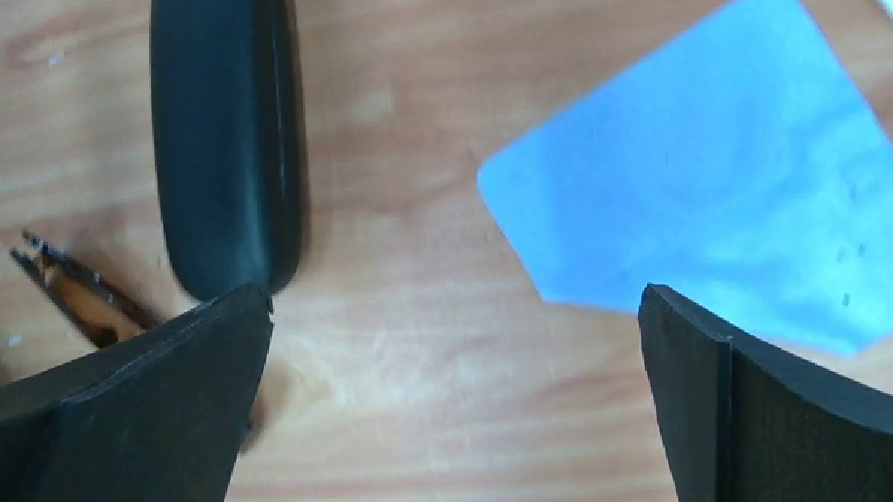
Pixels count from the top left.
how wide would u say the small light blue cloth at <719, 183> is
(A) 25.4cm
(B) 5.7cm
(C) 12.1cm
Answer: C
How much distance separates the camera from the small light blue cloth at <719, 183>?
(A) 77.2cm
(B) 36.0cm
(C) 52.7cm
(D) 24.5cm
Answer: D
